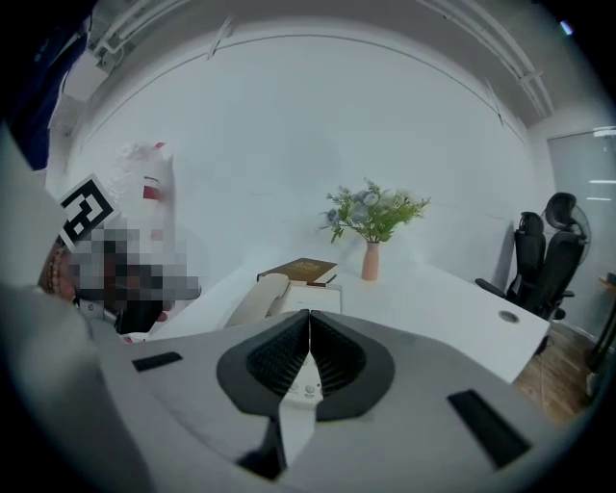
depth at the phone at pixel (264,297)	22.0 centimetres
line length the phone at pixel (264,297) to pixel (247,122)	74.1 centimetres
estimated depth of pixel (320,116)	52.8 centimetres
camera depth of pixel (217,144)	54.4 centimetres
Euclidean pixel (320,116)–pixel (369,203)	49.2 centimetres
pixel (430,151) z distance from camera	54.0 centimetres
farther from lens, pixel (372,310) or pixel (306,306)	pixel (372,310)
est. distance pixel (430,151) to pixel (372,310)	82.1 centimetres
